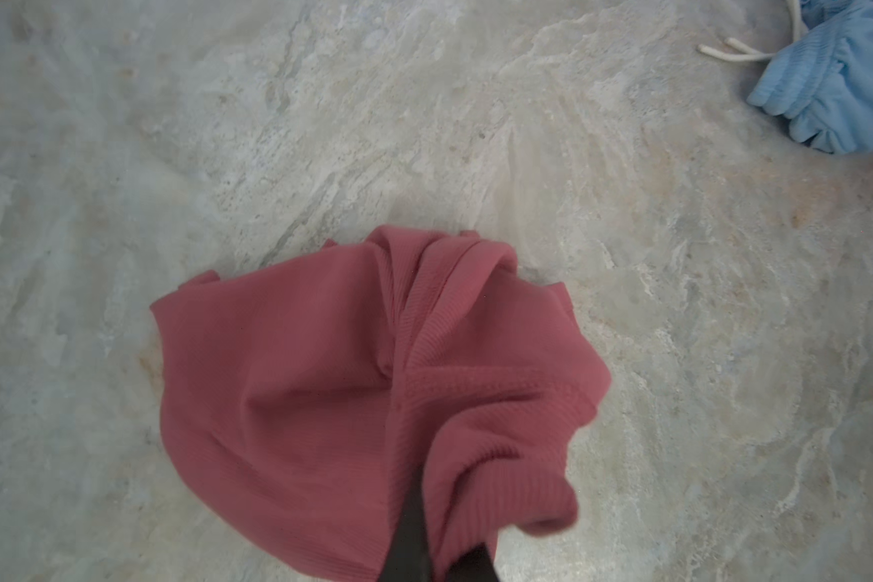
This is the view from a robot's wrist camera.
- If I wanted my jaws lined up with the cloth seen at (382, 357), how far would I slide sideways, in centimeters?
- The lateral move that lines the hand up with the cloth seen at (382, 357) is 2.7 centimeters to the left.
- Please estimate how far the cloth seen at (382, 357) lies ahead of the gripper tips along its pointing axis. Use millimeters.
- Looking down the gripper's axis, the fingertips are behind the cloth seen at (382, 357) by 85 millimeters.
